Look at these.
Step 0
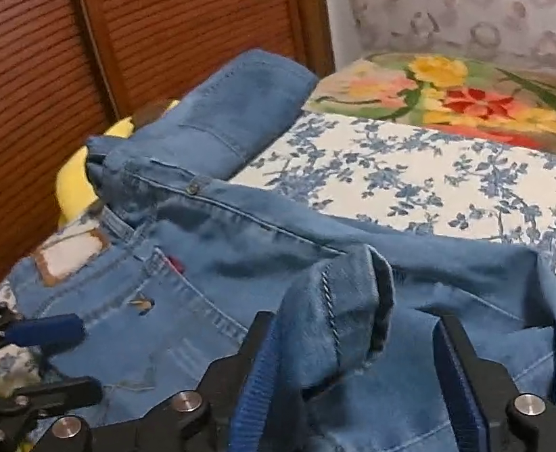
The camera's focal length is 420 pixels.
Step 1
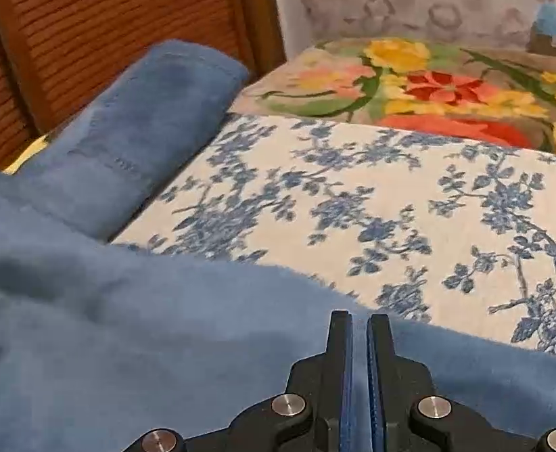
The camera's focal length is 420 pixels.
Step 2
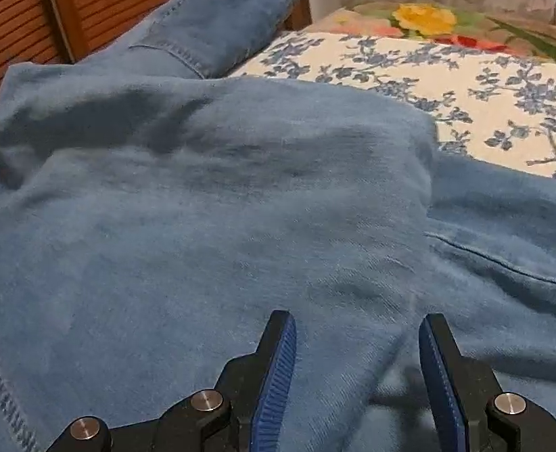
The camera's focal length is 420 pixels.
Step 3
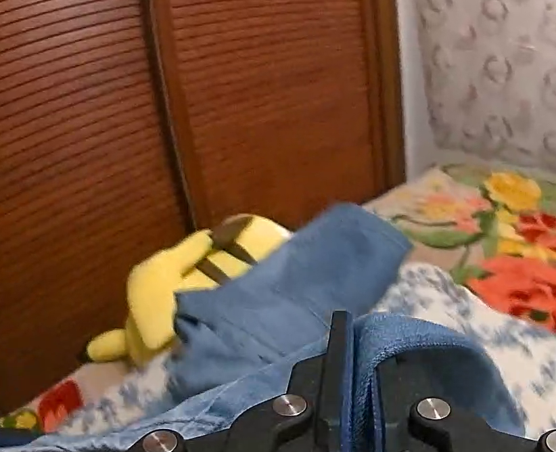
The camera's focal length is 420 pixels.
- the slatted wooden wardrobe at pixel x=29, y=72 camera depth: 26.8 inches.
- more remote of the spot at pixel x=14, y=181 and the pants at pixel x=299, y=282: The spot at pixel x=14, y=181.
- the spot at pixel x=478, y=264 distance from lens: 36.8 inches.
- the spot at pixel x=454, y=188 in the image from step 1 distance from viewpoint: 10.1 inches.
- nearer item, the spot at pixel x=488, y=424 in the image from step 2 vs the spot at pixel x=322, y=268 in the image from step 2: The spot at pixel x=488, y=424 in the image from step 2.
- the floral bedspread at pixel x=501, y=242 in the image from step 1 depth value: 8.4 inches.
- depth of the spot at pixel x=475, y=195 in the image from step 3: 47.7 inches.
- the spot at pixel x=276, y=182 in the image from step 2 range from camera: 6.4 inches.
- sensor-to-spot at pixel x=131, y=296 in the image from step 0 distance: 11.8 inches.
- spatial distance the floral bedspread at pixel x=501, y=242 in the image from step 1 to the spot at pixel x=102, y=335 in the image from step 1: 8.4 inches.
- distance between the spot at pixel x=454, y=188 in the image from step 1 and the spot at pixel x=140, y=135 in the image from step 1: 9.8 inches.
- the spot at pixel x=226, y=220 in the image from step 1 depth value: 11.3 inches.
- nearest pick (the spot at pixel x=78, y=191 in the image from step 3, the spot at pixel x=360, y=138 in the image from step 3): The spot at pixel x=78, y=191 in the image from step 3.
